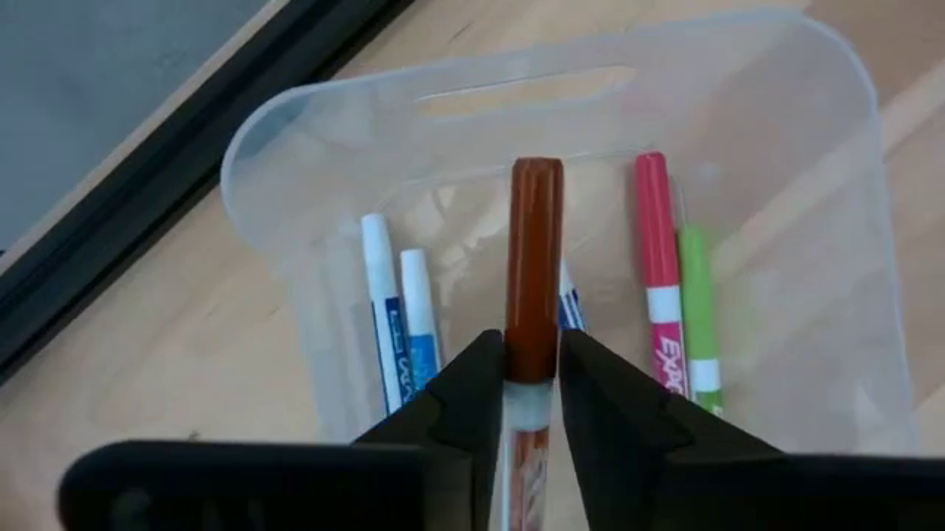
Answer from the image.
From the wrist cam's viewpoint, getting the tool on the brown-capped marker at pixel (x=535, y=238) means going up.
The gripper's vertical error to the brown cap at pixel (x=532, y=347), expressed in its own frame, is 0.7 cm up.
